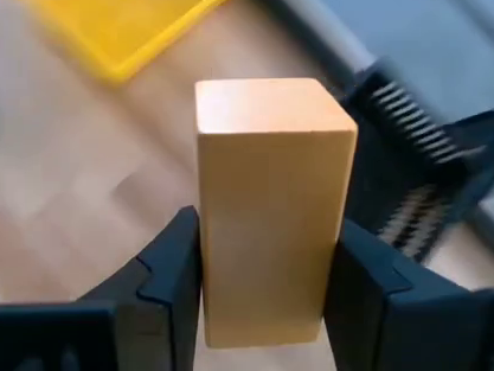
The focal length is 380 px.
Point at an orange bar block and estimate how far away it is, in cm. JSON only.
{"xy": [274, 200], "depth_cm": 7.8}
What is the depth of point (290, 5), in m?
0.302
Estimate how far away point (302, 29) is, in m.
0.302
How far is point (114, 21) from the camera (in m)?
0.283
